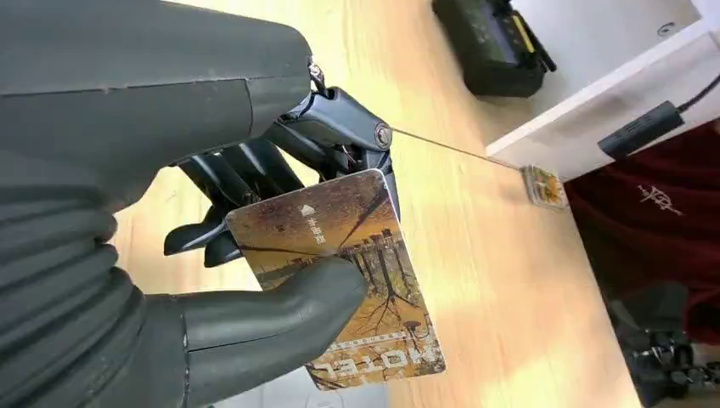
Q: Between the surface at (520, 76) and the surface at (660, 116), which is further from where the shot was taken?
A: the surface at (520, 76)
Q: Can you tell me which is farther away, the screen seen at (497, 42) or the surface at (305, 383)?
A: the screen seen at (497, 42)
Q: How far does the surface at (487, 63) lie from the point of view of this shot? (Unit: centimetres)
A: 39.1 cm
